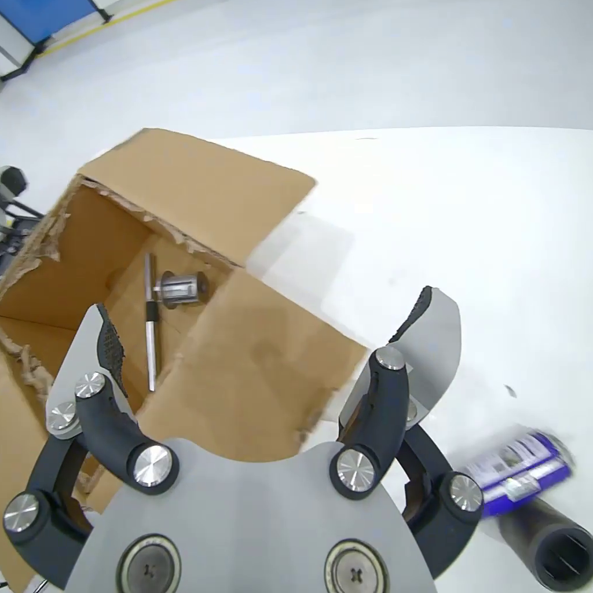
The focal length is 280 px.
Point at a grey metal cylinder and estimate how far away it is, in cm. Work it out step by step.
Location: (173, 290)
Edges: (154, 289), (208, 289)
Size in the image = 208 - 154 = 54 px
Actual size ~ 8.0 cm
Distance from the camera = focal length * actual size / size in the image = 280 * 8.0 / 54 = 41.5 cm
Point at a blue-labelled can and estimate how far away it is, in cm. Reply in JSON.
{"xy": [510, 475], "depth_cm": 21.2}
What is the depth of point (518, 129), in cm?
32.9
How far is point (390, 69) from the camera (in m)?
1.243
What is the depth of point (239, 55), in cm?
169.6
